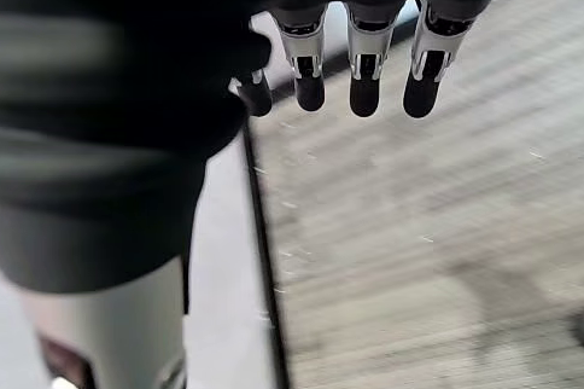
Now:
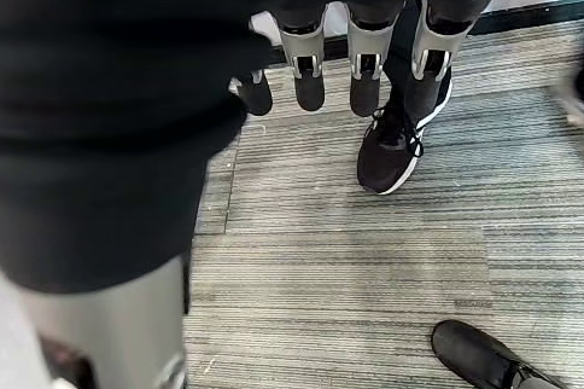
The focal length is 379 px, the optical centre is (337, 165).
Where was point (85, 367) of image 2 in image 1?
on the gripper
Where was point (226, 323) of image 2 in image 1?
[345, 371]
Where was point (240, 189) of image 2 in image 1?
[314, 230]
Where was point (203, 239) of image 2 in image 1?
[294, 292]
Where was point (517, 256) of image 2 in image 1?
out of view
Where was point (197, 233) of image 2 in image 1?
[286, 288]
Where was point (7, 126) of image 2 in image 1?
on the gripper
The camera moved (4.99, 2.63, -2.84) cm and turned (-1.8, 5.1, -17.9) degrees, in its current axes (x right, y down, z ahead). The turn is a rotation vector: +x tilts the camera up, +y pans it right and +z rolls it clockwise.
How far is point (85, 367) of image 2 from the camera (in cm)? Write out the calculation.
Same point in image 1: it moves with the camera, so can't triangulate
Estimated depth ≈ 6.3 cm
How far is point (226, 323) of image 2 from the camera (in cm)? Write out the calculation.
Same point in image 1: (345, 371)
Lens distortion: small
Without the rotation = (345, 371) rotated by (1.8, -5.1, 17.9) degrees = (250, 345)
Parallax in x = 250 - 226 = 24 px
Pixels from centre = 250 - 337 = -87 px
Depth = (focal length × move right - pixels from centre × move ahead) / parallax = (379 × 4.99 - (-87) × (-2.84)) / 24 = (1891.21 - 247.08) / 24 = 1644.13 / 24 = 68.5 cm
